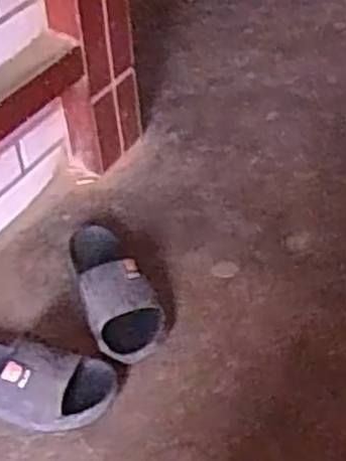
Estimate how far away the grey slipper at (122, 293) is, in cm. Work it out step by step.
Opposite edges: (80, 227), (145, 356)
Actual size parallel to the image plane ≈ 21.7 cm
Size in pixels = sqrt((145 - 80)^2 + (356 - 227)^2) = 144 px
Focal length ≈ 750 px
Distance = focal length * actual size / size in pixels = 750 * 21.7 / 144 = 113.0 cm
